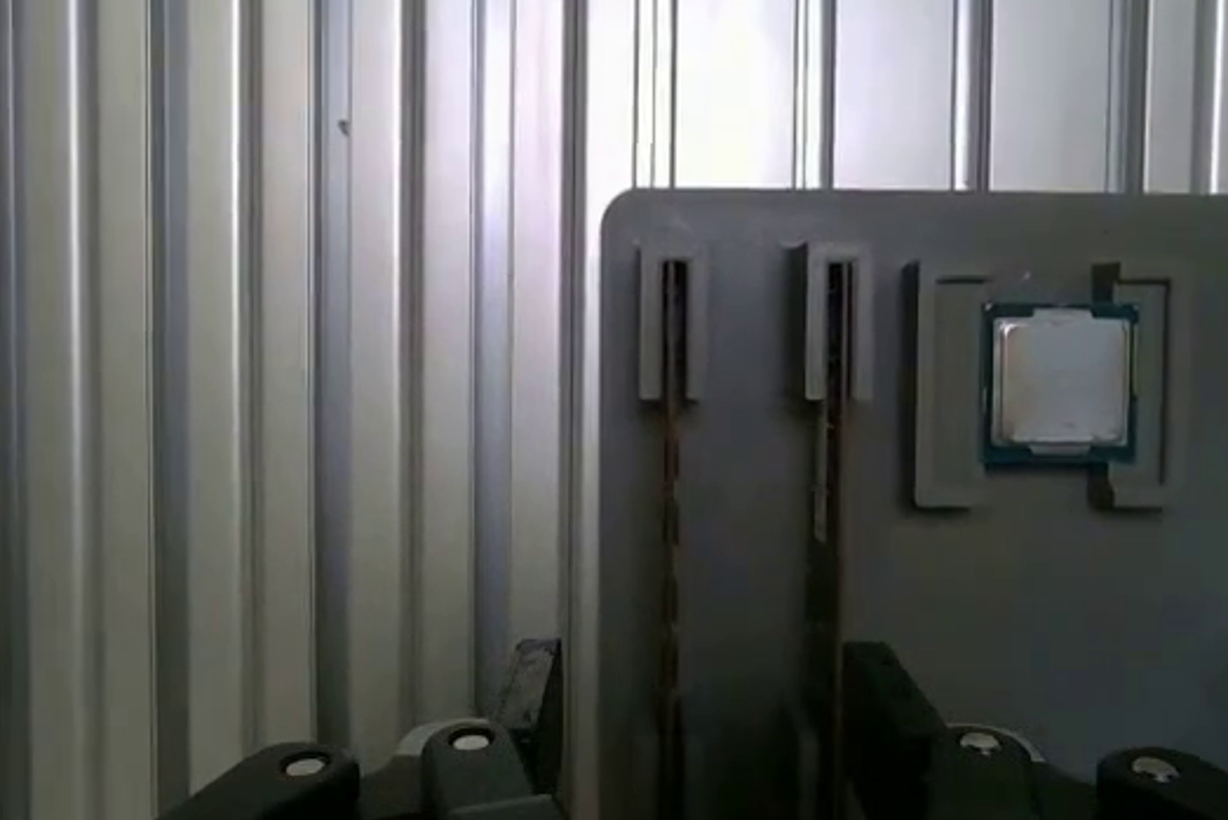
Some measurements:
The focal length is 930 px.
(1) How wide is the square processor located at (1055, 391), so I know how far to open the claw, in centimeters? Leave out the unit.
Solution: 3.5
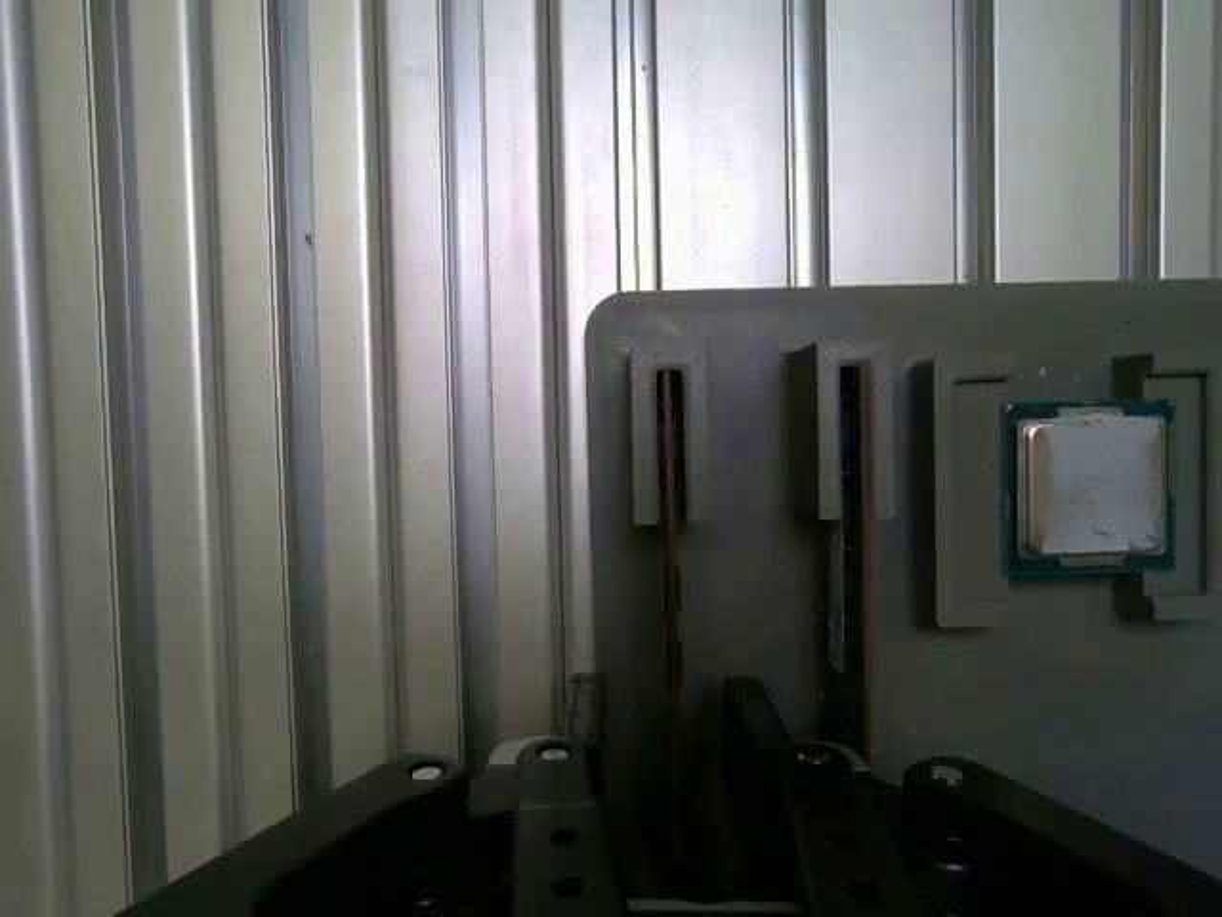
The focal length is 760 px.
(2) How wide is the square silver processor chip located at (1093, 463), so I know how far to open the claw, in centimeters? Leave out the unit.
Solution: 3.1
